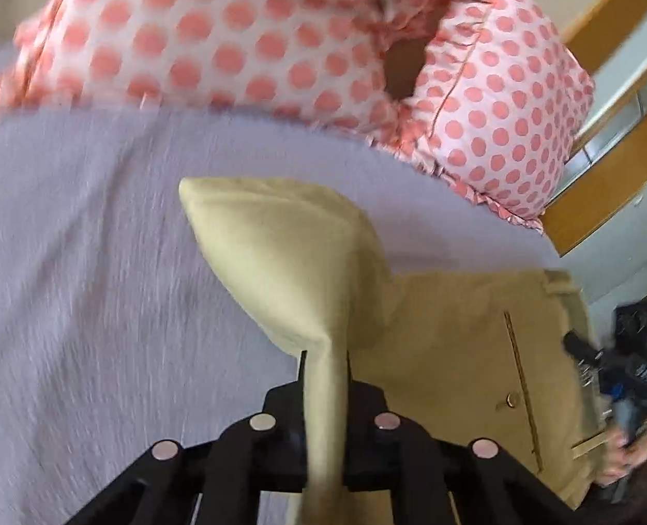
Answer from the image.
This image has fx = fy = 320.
Q: I need to know which of the point at 480,242 and the point at 128,136 is farther from the camera.
A: The point at 480,242
Q: What distance is the point at 74,282 from the camera at? A rough figure will do.
A: 117 mm
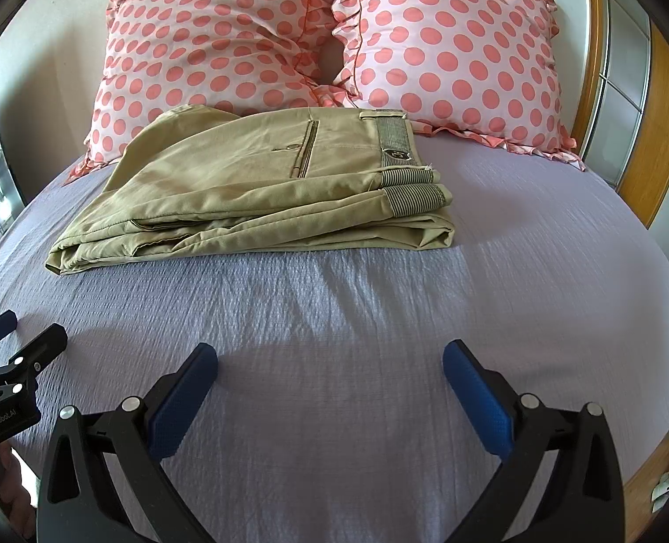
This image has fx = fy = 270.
Q: I need to know which of the point at 343,478 and the point at 439,259 is farther from the camera.
A: The point at 439,259
Q: What distance is the point at 159,354 from the camera at? A rough figure will do.
A: 107 mm
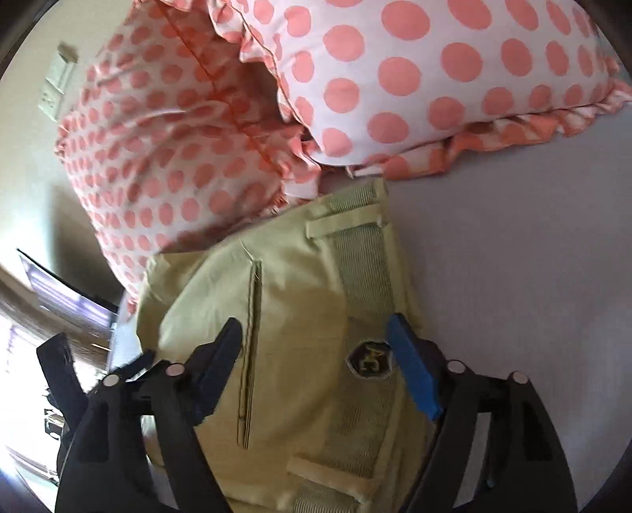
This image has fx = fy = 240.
Q: I need to know which of the point at 506,287 and the point at 469,136 is farther from the camera.
A: The point at 469,136
Q: What distance is the point at 343,244 from the camera at? A rough figure will do.
A: 136 mm
